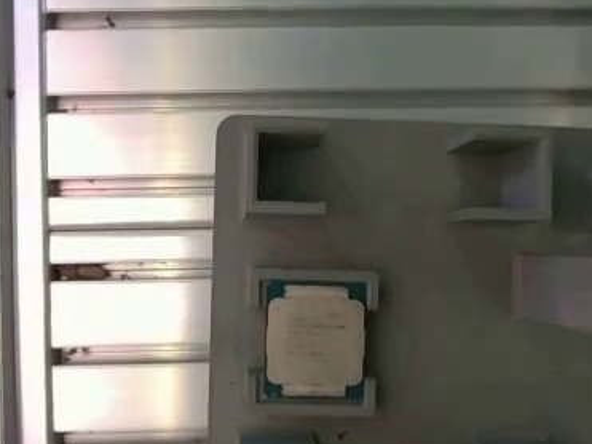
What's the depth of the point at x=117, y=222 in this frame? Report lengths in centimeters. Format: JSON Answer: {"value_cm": 29.6}
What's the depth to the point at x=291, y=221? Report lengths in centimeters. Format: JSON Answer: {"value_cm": 29.3}
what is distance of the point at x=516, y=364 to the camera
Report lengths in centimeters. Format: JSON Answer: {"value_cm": 30.1}
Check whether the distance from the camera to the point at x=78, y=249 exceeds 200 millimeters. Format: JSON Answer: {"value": true}
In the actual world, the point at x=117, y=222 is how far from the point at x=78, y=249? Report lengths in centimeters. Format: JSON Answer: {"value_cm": 2.2}
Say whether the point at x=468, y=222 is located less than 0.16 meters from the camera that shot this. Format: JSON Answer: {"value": false}
